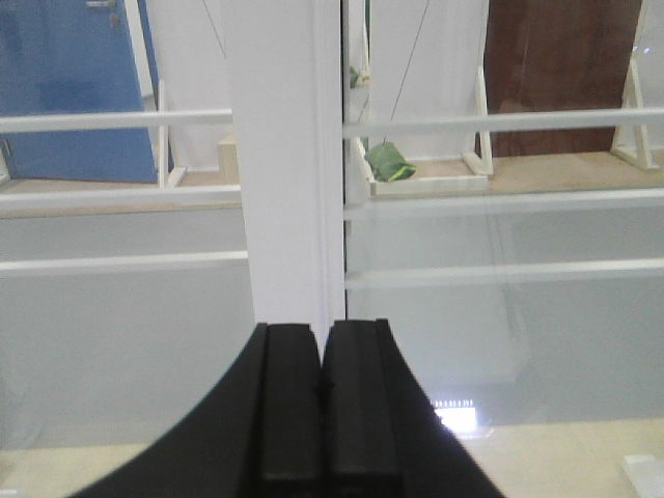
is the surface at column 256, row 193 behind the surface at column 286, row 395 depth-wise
Yes
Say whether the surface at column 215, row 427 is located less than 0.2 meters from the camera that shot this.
Yes
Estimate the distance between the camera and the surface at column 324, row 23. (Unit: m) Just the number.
0.327
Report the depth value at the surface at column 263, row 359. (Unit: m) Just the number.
0.100
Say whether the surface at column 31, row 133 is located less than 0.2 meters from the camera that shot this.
No
